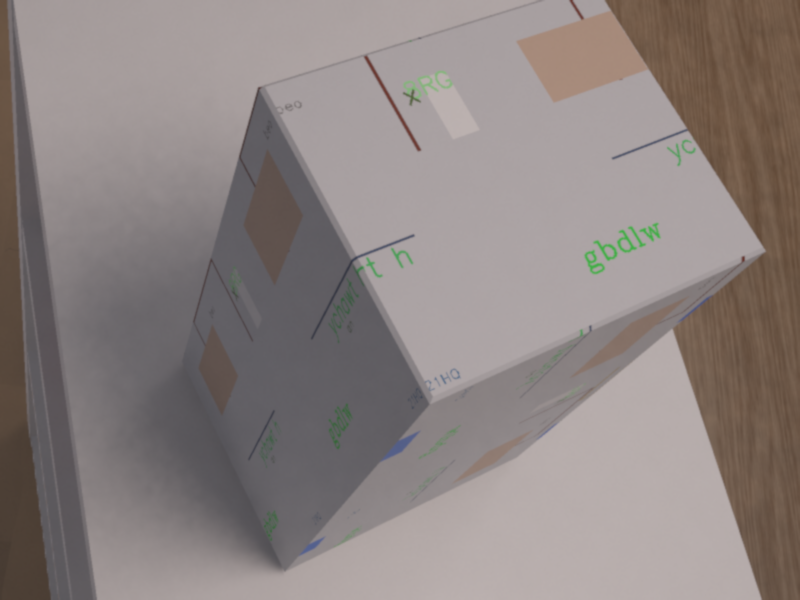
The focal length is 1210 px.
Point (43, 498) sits 74.4 cm from the camera.
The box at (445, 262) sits 20.6 cm from the camera.
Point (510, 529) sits 33.6 cm from the camera.
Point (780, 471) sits 199.4 cm from the camera.
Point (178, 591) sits 30.7 cm from the camera.
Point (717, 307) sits 209.3 cm from the camera.
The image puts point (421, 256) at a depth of 20.5 cm.
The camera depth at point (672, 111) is 23.2 cm.
